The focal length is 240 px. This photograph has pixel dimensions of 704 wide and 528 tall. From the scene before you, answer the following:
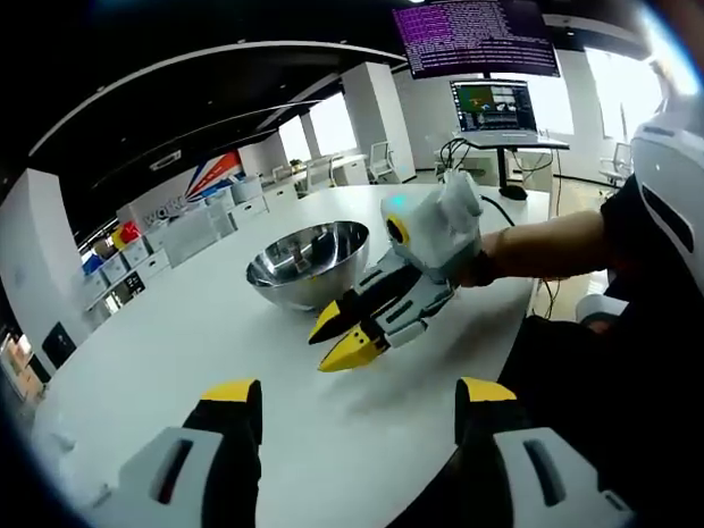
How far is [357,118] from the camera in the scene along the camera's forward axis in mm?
4124

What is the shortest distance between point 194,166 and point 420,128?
6859 mm

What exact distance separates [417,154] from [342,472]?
543.9cm

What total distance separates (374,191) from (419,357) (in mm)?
878

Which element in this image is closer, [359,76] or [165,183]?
[359,76]

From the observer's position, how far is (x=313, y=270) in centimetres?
40.8

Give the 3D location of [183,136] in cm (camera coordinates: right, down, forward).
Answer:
(-373.5, -280.3, 375.0)

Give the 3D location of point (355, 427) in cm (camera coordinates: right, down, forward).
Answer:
(0.2, 15.3, 18.8)

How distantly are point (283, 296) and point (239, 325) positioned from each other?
0.16 meters

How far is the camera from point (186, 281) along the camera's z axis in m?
0.70

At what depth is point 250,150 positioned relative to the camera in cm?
634.9

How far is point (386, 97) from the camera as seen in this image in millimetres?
3699

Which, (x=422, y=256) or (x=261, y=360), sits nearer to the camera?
(x=422, y=256)

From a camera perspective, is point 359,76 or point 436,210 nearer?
point 436,210

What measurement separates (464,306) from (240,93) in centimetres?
494.6

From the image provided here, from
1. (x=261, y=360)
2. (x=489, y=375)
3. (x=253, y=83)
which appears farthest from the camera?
(x=253, y=83)

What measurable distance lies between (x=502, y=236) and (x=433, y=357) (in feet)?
0.52

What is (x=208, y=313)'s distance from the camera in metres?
0.45

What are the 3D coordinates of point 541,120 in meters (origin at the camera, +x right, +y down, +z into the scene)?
(2.809, -2.183, 2.257)

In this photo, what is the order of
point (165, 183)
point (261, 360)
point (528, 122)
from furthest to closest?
point (165, 183) > point (528, 122) > point (261, 360)

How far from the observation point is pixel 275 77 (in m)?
3.20

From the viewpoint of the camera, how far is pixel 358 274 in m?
0.33

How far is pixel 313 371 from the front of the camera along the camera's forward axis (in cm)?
26.3
